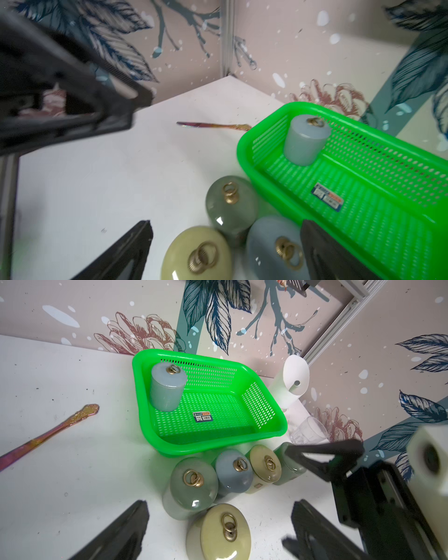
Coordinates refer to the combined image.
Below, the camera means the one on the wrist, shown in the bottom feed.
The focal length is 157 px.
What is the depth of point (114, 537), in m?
0.065
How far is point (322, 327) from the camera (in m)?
0.743
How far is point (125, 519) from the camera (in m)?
0.075
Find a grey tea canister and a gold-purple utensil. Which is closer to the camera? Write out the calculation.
Grey tea canister: at (167, 386), depth ≈ 34.4 cm
Gold-purple utensil: at (48, 435), depth ≈ 27.6 cm
Compare the depths: 27.6 < 34.4
Answer: gold-purple utensil
